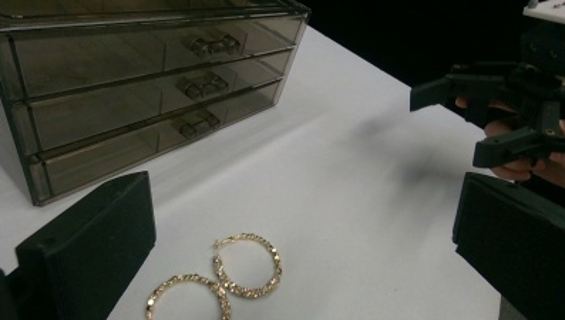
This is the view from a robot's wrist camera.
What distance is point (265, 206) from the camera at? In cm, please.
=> Approx. 24 centimeters
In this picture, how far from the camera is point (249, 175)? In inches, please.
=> Approx. 10 inches
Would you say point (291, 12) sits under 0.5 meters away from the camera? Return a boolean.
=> True
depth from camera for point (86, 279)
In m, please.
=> Approx. 0.06 meters
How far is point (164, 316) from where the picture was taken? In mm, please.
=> Approx. 158 millimeters
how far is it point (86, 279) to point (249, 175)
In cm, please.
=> Approx. 20 centimeters
